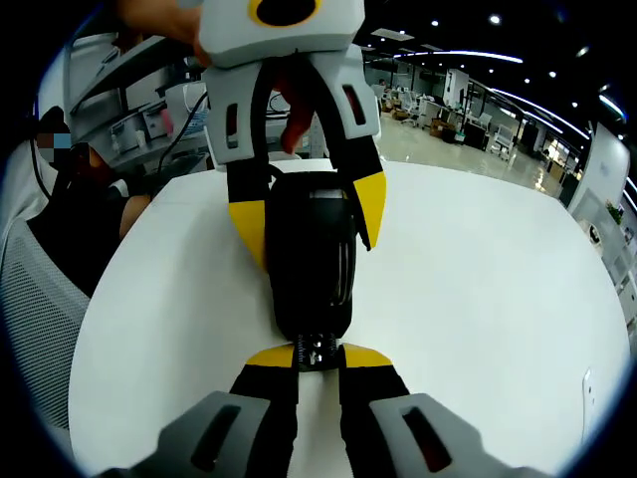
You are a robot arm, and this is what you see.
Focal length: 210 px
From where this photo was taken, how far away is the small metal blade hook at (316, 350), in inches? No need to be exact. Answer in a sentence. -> The distance from the camera to the small metal blade hook at (316, 350) is 4 inches.
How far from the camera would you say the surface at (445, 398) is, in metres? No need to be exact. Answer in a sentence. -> In this image, the depth of the surface at (445, 398) is roughly 0.09 metres.
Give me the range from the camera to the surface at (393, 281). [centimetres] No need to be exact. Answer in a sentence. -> In camera coordinates, the surface at (393, 281) has a depth of 17 centimetres.
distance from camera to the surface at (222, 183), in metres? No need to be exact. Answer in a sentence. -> Relative to the camera, the surface at (222, 183) sits at a depth of 0.28 metres.
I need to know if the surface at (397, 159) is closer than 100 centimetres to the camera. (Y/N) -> N
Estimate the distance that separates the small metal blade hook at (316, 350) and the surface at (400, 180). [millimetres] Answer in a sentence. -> The straight-line distance between the small metal blade hook at (316, 350) and the surface at (400, 180) is 269 millimetres.
